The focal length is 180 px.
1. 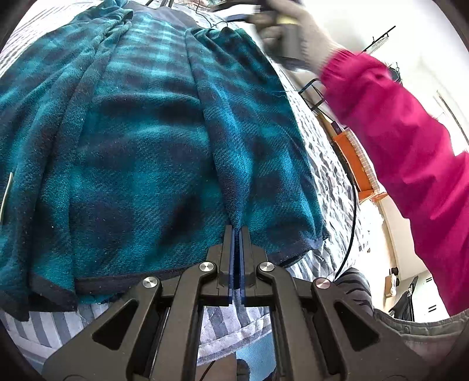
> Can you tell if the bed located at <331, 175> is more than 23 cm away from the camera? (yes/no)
Yes.
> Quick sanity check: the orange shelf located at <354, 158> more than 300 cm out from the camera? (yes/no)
No.
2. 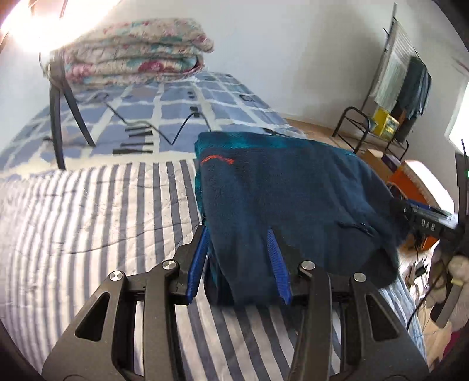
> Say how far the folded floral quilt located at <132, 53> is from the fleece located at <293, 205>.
82.9 cm.
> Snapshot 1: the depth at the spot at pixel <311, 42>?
14.6 cm.
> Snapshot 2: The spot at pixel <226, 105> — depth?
54.8 cm.
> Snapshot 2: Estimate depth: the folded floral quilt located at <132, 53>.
51.2 cm.
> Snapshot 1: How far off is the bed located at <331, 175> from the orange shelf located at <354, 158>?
148.2 cm.
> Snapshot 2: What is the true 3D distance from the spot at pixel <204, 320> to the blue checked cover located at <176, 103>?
56.5 cm.
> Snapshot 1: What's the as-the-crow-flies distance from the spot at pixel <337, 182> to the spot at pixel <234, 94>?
27.0 cm.
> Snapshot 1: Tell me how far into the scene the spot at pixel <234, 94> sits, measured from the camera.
20.5 cm.
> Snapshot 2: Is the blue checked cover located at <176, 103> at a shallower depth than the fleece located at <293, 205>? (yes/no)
No.
